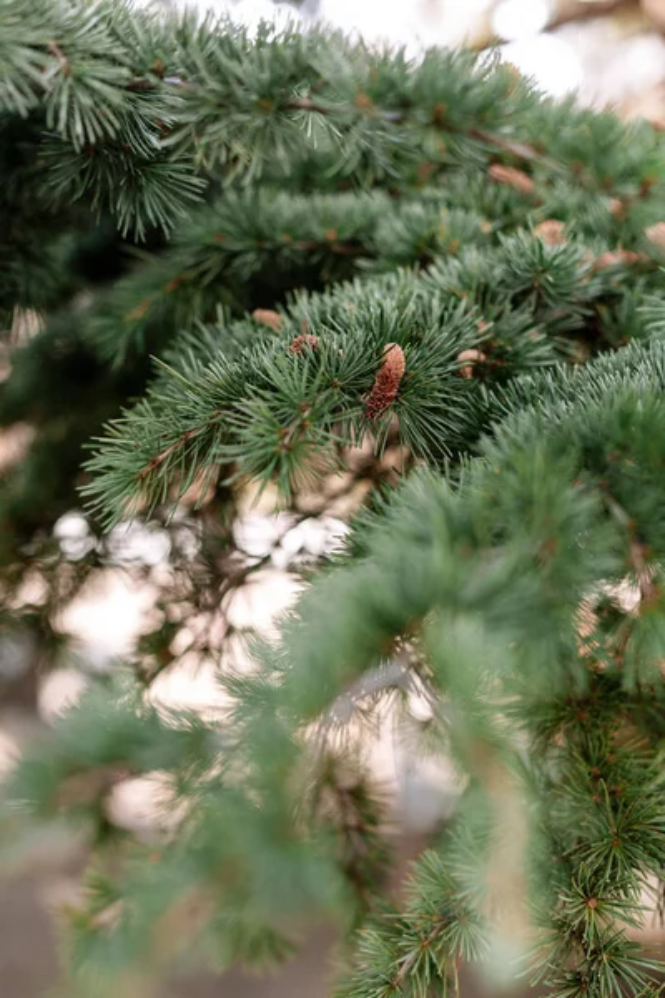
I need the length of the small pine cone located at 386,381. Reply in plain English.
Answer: In real life, the small pine cone located at 386,381 is about 4.2 centimeters long.
